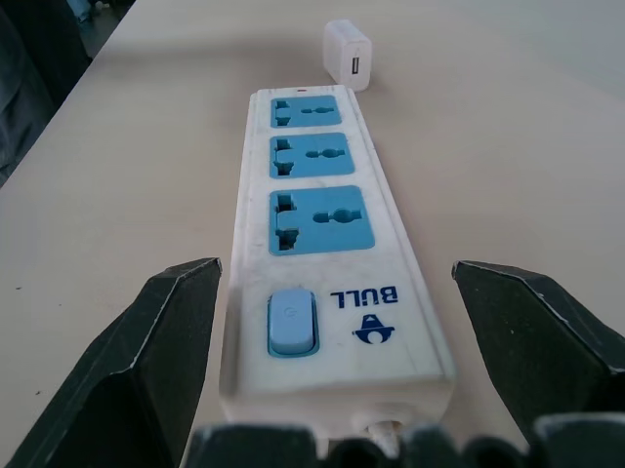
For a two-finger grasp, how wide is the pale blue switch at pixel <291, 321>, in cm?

The physical width of the pale blue switch at pixel <291, 321> comes out to 1.2 cm.

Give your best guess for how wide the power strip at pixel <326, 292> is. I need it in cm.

The power strip at pixel <326, 292> measures 5.8 cm across.

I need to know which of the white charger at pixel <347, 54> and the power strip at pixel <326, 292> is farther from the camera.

Of the white charger at pixel <347, 54> and the power strip at pixel <326, 292>, the one farther from the camera is the white charger.

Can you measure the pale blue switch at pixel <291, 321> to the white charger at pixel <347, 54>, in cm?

The estimated distance from the white charger at pixel <347, 54> to the pale blue switch at pixel <291, 321> is 22.6 cm.

